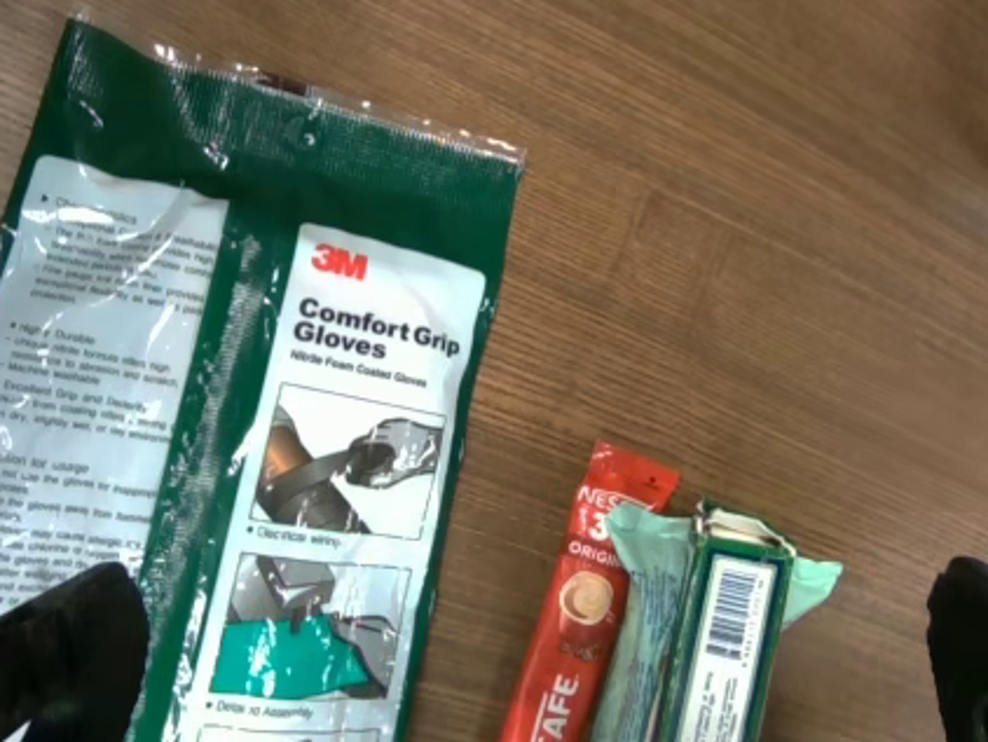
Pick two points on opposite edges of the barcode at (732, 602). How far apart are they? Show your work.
Actual size ~ 2.3 cm
Edge pixels: (721, 656), (739, 572)
Apparent size = sqrt((739 - 721)**2 + (656 - 572)**2) = 86 px
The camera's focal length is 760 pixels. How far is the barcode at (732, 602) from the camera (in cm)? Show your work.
Distance = focal length * actual size / apparent size = 760 * 2.3 / 86 = 20.3 cm
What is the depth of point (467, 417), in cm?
24.6
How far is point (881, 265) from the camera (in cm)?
30.8
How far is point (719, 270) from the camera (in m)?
0.283
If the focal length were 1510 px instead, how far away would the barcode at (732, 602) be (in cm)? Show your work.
Distance = focal length * actual size / apparent size = 1510 * 2.3 / 86 = 40.4 cm
